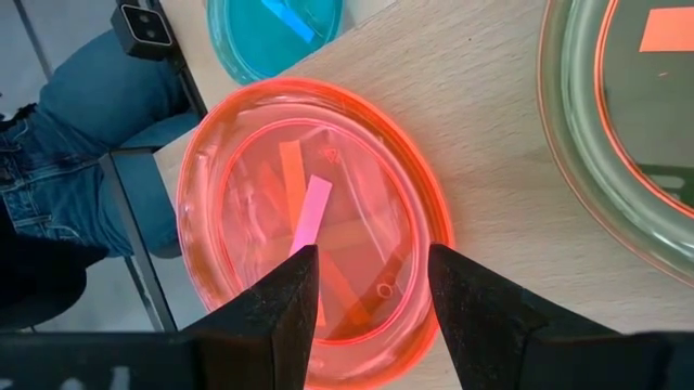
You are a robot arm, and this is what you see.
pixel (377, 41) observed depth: 14.6 centimetres
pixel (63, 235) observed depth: 64.3 centimetres
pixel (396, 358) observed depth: 15.8 centimetres
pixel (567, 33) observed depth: 10.9 centimetres
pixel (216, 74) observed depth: 38.3 centimetres
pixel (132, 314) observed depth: 160.4 centimetres
